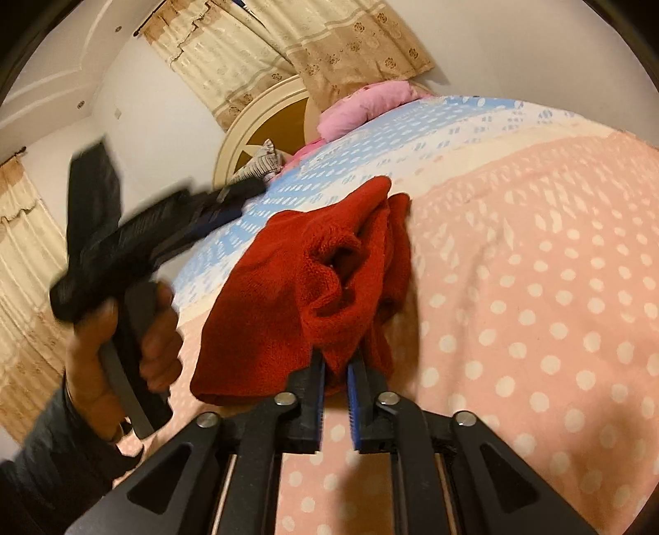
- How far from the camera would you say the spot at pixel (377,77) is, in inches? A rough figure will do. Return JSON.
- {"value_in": 47}
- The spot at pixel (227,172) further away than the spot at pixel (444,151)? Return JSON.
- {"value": true}
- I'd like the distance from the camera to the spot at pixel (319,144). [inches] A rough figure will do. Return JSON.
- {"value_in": 51}
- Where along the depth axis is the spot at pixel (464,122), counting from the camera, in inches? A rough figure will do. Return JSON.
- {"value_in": 13}
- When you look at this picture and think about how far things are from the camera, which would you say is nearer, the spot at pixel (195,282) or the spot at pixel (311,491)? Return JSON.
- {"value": "spot at pixel (311,491)"}
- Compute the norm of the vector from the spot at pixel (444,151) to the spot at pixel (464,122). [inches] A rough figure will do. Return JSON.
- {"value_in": 6}
